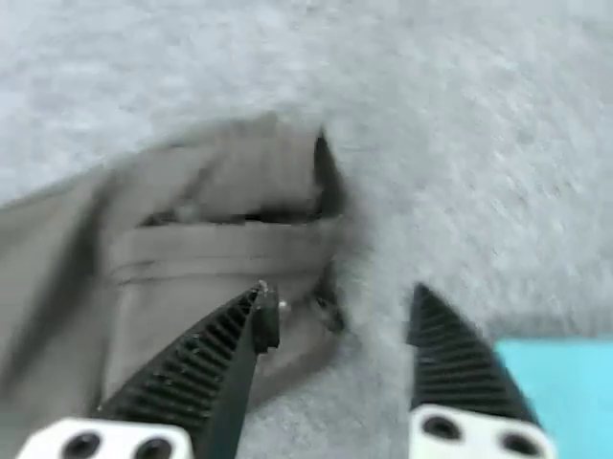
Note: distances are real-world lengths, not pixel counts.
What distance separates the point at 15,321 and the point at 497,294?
0.740ft

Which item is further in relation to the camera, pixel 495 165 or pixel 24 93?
pixel 495 165

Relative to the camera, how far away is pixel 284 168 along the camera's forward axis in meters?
0.210

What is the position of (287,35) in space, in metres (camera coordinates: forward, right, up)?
(0.219, -0.004, 0.095)

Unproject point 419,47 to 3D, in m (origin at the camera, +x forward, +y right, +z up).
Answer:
(0.233, 0.066, 0.095)

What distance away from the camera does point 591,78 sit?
250 mm

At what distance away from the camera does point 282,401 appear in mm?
204

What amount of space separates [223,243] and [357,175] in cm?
7.6

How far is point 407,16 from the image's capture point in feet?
0.767

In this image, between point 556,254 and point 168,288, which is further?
point 556,254

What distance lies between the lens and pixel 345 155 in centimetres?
21.7

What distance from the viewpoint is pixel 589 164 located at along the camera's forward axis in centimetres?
24.2

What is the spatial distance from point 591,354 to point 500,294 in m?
0.062

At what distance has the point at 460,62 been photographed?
0.775 feet

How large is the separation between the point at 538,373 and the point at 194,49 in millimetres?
237

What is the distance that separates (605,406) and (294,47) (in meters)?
0.248

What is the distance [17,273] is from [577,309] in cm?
27.3

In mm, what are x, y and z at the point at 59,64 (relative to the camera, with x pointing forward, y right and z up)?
(199, -107, 73)

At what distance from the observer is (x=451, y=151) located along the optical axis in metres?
0.228

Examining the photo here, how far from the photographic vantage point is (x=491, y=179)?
230 mm
